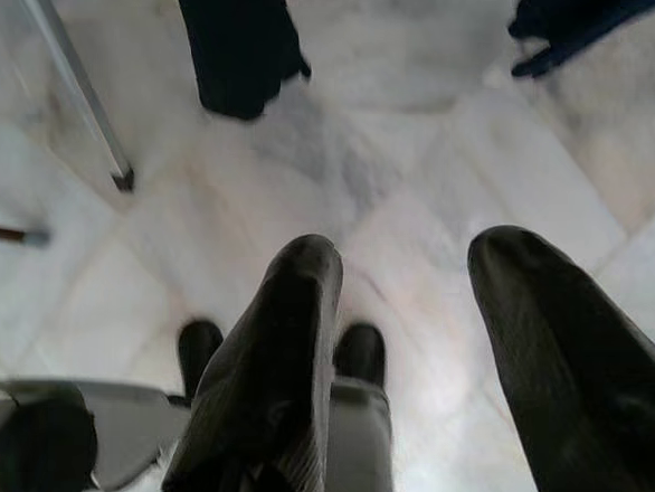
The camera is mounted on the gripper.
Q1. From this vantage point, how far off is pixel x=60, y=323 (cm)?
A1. 69.0 cm

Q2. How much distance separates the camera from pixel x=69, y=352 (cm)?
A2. 68.8 cm

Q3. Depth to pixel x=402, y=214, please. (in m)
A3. 0.647 m

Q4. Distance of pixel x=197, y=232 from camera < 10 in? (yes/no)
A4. No

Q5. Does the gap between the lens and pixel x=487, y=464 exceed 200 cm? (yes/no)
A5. No

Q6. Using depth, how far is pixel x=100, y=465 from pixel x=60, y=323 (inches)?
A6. 15.7 in

